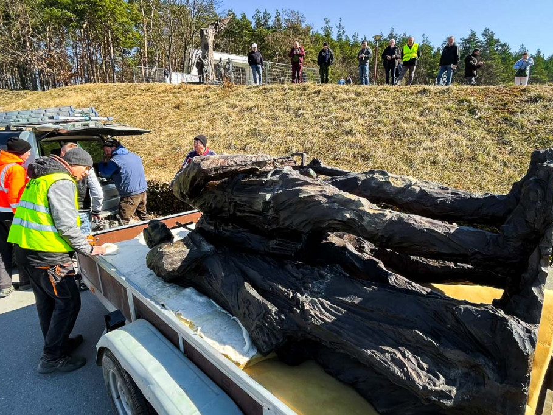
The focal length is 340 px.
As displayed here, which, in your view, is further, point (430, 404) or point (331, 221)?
point (331, 221)

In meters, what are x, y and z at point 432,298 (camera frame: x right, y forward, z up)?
(0.86, 1.92, -0.50)

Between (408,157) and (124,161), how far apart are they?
6984 millimetres

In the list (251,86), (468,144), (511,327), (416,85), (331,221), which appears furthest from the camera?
(251,86)

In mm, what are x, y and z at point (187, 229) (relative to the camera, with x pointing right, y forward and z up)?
(-974, 3740, -237)

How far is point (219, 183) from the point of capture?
2.88 metres

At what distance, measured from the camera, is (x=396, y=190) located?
2.51m

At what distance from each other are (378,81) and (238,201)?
31396mm

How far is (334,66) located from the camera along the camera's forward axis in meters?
36.9

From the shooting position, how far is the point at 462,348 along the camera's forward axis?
65.8 inches

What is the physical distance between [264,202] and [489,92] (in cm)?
1107

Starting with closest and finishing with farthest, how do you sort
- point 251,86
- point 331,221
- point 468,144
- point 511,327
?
point 511,327 < point 331,221 < point 468,144 < point 251,86

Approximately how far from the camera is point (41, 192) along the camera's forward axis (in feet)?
9.16

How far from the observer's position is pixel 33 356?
3.46 m

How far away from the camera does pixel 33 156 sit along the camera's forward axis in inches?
191

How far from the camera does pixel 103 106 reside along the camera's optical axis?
56.4 ft

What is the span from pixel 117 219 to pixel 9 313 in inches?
77.9

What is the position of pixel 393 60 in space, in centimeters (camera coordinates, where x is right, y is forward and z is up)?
(447, 1330, 563)

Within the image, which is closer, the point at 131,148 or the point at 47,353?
the point at 47,353

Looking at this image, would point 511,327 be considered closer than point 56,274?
Yes

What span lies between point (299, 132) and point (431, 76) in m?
44.5

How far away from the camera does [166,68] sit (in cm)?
2697

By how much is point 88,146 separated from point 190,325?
5149 mm
